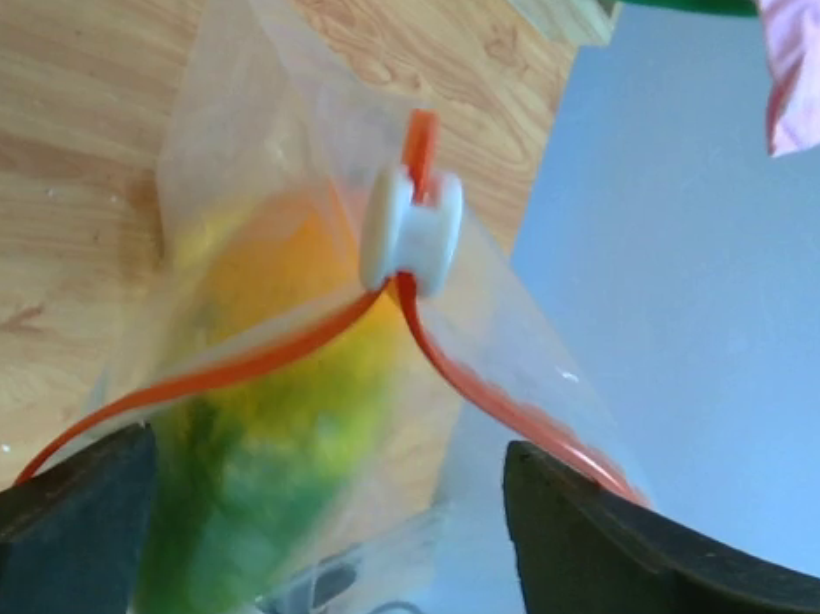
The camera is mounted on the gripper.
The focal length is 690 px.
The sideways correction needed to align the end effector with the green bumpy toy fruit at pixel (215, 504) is 2 centimeters to the left.
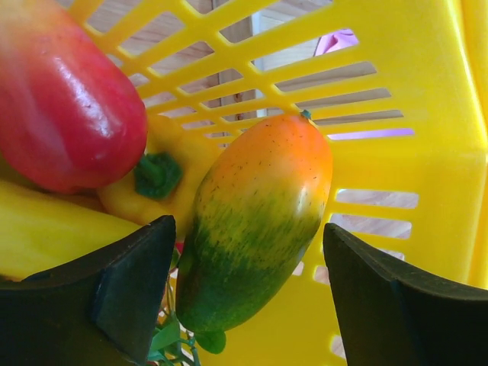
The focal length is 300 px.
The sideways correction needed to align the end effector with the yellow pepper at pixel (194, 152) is 3 centimeters to the left.
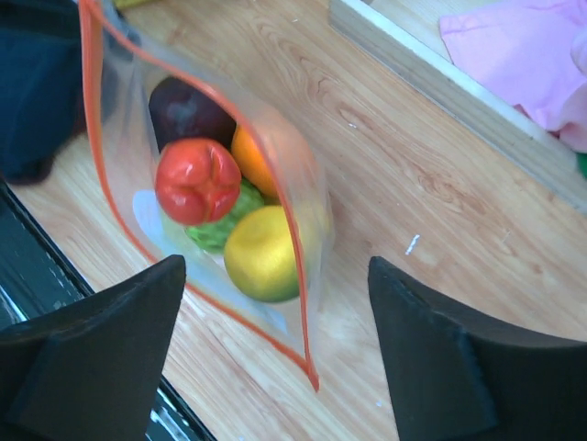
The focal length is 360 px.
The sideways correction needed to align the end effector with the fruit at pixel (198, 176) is 5 centimeters to the left.
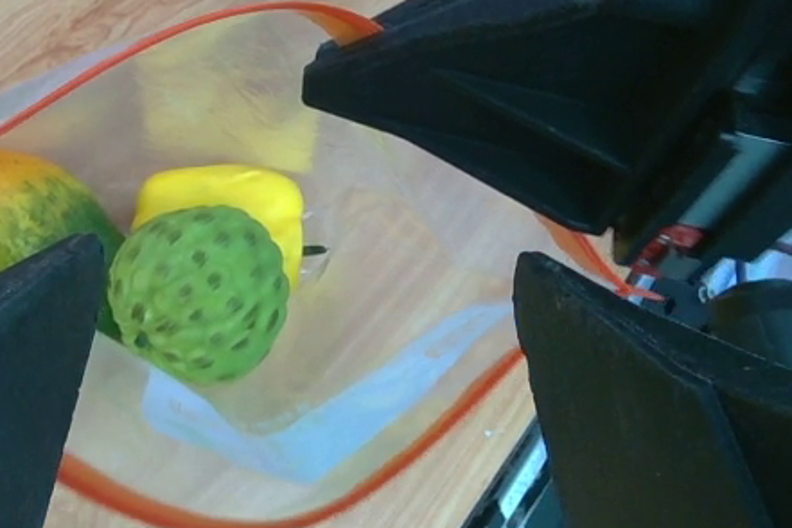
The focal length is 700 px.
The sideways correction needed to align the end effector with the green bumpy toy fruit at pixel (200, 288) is 4 centimeters to the left.
